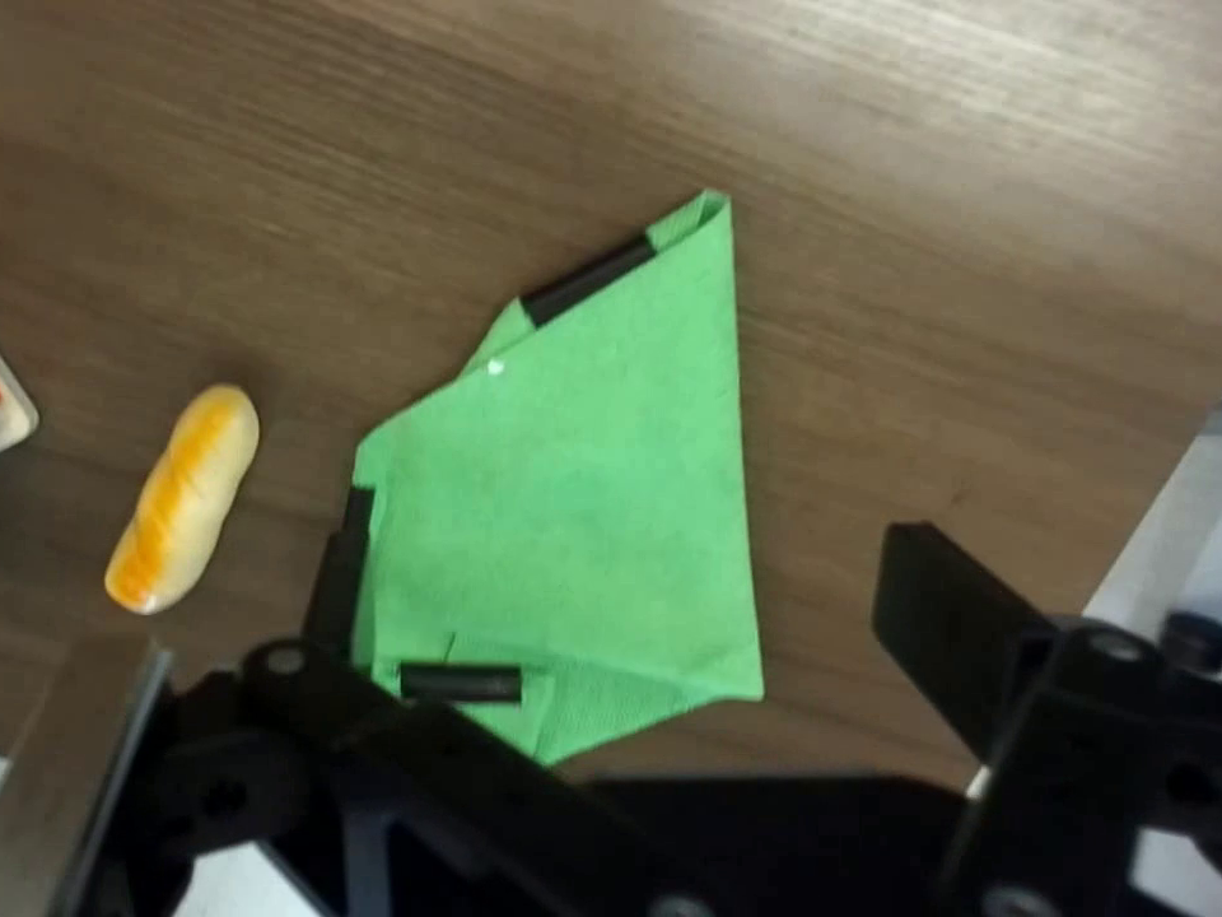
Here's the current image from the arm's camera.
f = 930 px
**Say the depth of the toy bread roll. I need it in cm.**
35.0

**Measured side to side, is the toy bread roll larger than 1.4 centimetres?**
Yes.

